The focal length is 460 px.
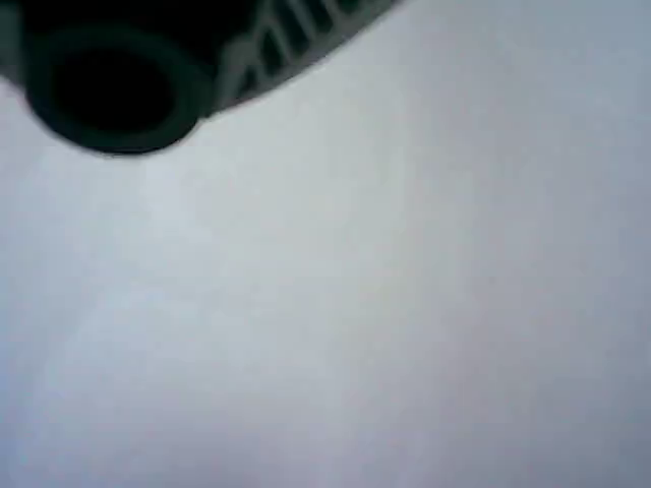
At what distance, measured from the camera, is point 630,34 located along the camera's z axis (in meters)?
0.180

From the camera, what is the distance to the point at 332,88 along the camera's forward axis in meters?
0.189

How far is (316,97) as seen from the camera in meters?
0.190

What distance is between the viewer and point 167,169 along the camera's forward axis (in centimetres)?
20.2

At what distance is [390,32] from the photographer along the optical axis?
0.180 metres
